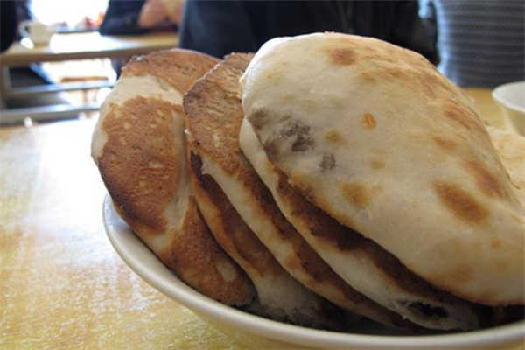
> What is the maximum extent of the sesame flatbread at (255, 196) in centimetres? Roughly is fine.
13 centimetres
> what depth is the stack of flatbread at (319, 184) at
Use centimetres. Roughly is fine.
33 centimetres
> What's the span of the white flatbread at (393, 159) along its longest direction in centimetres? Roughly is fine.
13 centimetres
